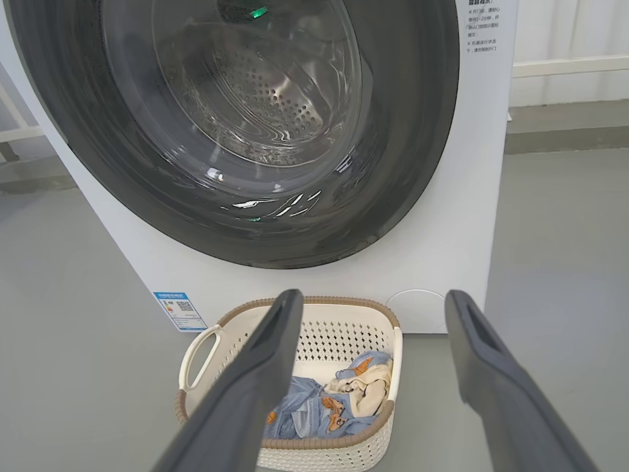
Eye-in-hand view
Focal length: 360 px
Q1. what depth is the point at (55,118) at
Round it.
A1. 0.45 metres

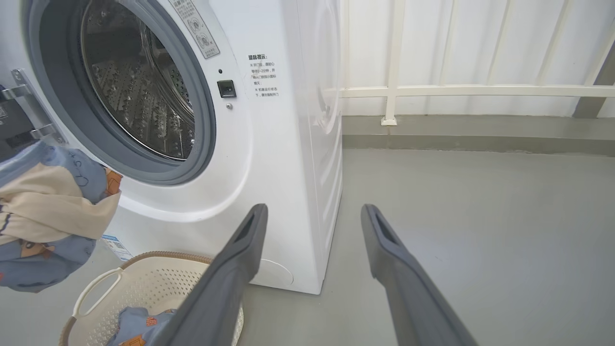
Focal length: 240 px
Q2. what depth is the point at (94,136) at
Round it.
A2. 0.43 metres

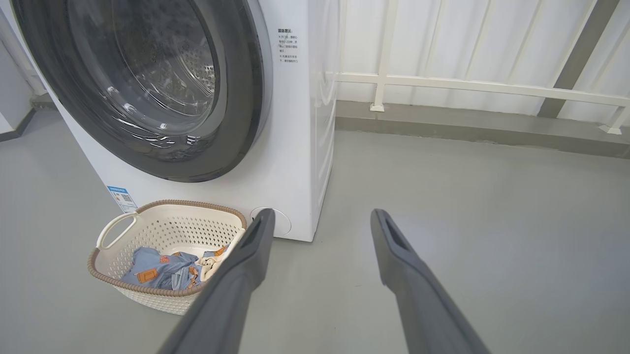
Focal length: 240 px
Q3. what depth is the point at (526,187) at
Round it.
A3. 0.82 metres

